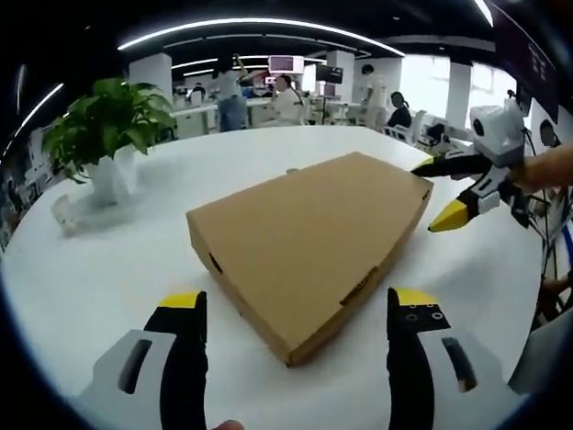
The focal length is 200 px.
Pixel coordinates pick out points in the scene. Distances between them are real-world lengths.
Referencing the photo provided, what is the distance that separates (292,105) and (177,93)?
439.7cm

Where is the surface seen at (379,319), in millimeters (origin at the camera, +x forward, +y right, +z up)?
(169, 98, -113)

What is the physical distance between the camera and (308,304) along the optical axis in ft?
0.34

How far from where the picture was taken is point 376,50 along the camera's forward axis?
12.451 ft

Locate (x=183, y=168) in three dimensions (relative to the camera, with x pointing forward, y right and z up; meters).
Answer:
(0.499, -0.302, 0.131)

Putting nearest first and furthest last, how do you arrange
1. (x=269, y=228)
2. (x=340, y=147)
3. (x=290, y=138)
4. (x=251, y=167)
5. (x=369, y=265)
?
(x=369, y=265) < (x=269, y=228) < (x=251, y=167) < (x=340, y=147) < (x=290, y=138)

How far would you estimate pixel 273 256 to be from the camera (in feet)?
0.43

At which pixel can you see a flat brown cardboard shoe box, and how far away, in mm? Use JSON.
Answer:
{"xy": [309, 238], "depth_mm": 145}

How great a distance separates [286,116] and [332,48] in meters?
4.82

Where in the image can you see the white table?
(103, 279)

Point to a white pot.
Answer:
(114, 181)

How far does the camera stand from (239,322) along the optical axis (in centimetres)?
17.4

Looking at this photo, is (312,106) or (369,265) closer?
(369,265)

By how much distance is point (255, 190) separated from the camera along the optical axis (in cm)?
19.7

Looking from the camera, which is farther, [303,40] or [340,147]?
[303,40]

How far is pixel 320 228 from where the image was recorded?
0.15m

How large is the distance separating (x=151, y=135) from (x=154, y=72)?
5.24m

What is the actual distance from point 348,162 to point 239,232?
7.79 inches

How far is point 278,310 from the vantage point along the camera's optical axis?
10.0 cm

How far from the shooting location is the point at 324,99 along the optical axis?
3.34 meters
